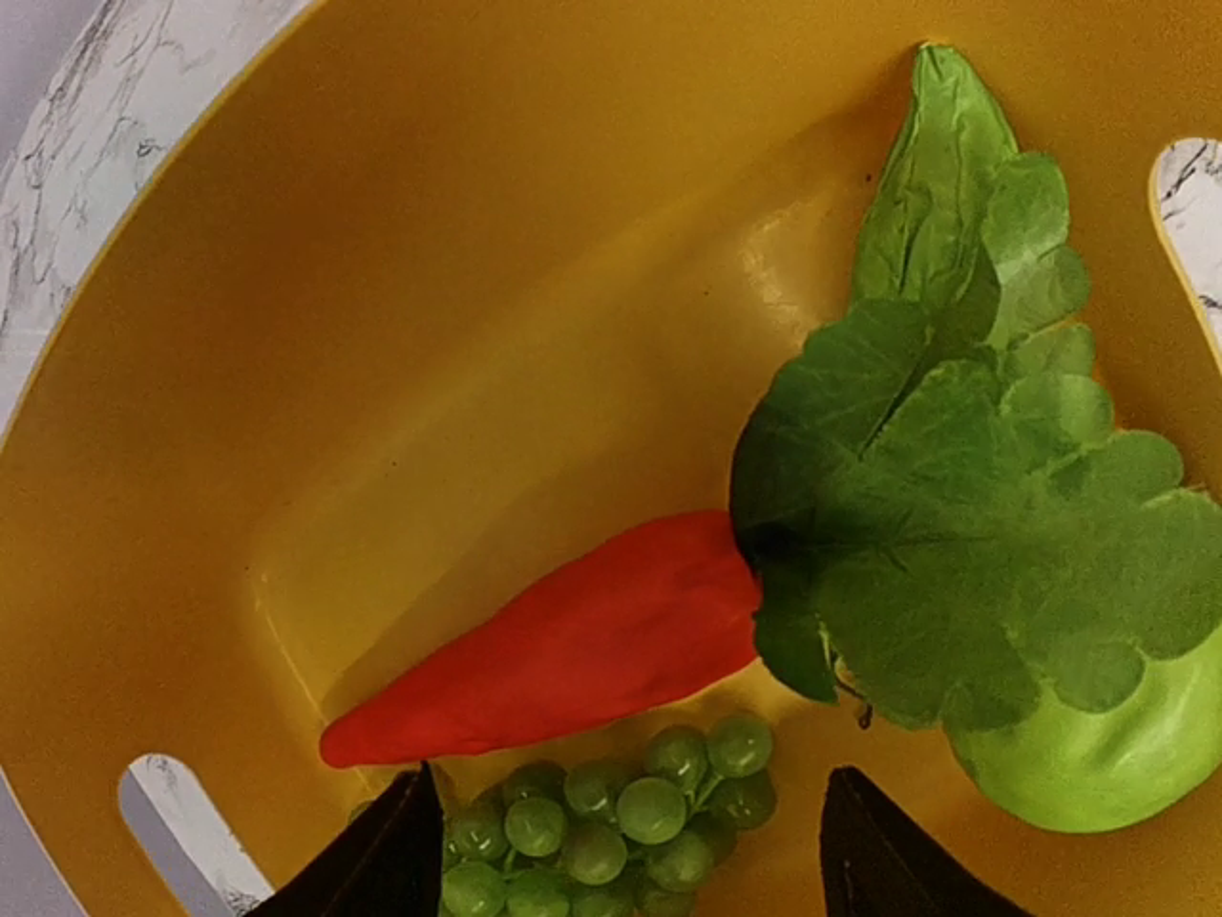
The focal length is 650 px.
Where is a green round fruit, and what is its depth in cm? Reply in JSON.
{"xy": [1108, 749], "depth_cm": 8.2}
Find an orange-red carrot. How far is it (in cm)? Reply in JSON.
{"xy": [573, 650], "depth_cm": 13.9}
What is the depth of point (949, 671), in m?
0.08
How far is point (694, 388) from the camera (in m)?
0.17
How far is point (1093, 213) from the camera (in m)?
0.10
